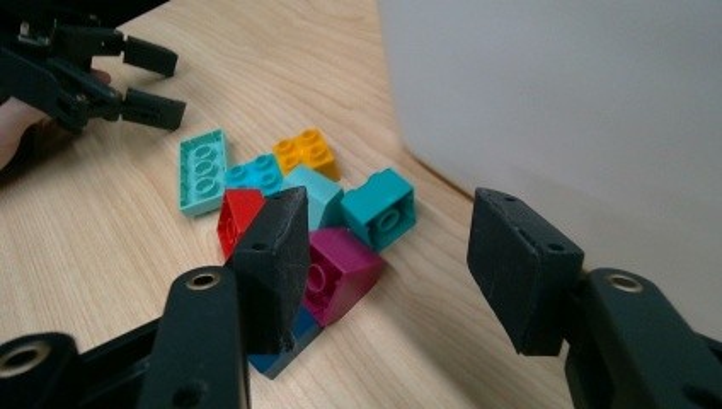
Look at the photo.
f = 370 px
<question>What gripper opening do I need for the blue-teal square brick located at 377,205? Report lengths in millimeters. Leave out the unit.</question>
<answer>34</answer>
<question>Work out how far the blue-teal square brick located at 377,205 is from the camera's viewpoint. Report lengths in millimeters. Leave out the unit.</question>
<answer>175</answer>
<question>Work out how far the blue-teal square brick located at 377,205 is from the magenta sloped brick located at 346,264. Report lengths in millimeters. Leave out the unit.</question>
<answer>32</answer>
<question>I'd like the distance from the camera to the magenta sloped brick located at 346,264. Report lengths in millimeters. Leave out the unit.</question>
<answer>163</answer>
